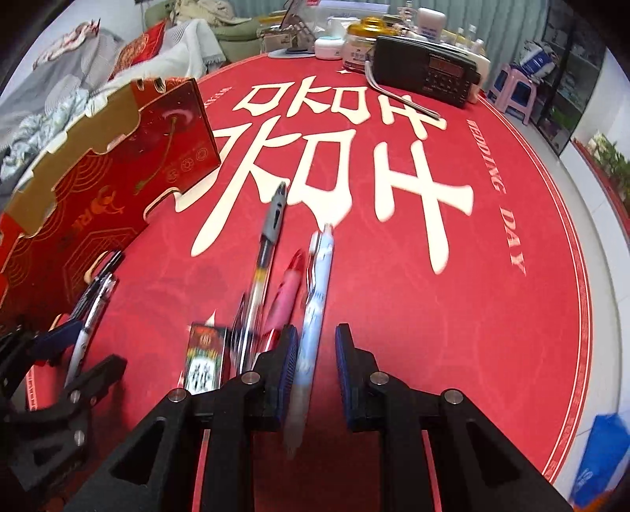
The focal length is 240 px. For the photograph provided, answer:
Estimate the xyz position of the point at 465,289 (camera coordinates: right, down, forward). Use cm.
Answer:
(9.7, 1.3, 13.9)

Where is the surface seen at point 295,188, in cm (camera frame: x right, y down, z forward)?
(-1.7, -6.2, 17.8)

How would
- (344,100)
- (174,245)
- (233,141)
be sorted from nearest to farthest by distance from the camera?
(174,245) < (233,141) < (344,100)

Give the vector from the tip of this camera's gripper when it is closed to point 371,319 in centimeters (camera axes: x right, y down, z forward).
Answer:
(2.9, -0.8, 0.3)

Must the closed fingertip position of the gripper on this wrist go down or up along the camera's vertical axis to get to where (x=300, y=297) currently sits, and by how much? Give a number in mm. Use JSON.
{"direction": "up", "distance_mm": 21}

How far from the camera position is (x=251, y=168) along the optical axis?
0.191 m

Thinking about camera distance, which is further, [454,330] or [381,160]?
[381,160]

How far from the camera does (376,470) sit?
3.68 inches

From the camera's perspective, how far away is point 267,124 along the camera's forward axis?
0.226 m

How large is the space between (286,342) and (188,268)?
9.4 centimetres

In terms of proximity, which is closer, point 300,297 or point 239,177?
point 300,297

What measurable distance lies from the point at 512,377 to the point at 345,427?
11.5cm

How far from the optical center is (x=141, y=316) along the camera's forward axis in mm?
132

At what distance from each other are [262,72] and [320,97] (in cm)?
18.4

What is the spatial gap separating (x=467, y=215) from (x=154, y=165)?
248 millimetres

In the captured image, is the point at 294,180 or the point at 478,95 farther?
the point at 478,95

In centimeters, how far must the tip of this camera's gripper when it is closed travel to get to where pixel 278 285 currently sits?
3.9

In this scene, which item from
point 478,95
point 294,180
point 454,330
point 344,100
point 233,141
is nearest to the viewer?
point 454,330

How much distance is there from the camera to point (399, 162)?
0.634ft

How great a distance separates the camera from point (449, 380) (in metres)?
0.114

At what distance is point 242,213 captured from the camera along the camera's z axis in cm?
16.8

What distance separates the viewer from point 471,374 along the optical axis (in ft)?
0.375

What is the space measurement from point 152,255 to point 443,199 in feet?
0.765

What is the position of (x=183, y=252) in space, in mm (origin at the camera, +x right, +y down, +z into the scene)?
(-96, -12, 154)

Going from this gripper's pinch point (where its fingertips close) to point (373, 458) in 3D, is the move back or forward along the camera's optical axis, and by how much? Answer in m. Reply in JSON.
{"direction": "back", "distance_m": 0.032}

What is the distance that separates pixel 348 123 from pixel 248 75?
278 mm

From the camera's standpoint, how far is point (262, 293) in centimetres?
13.4
